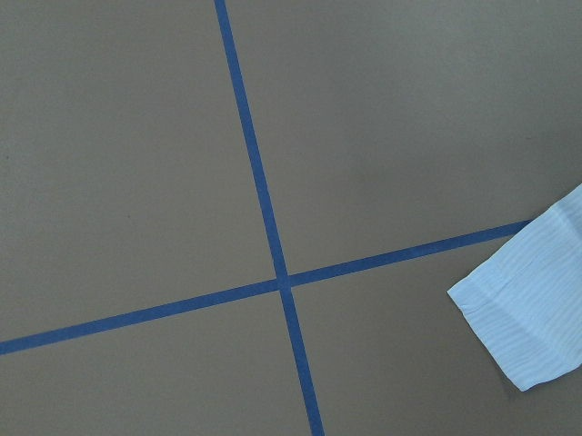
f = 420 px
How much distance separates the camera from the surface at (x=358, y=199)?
Roughly 37.9 centimetres.
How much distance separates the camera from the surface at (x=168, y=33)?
Roughly 39.7 centimetres.
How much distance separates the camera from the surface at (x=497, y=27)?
Roughly 42.1 centimetres.
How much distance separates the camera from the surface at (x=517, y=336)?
Roughly 36.3 centimetres.
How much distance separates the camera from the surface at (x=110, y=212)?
Roughly 36.3 centimetres.
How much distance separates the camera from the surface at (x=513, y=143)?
Roughly 39.9 centimetres.
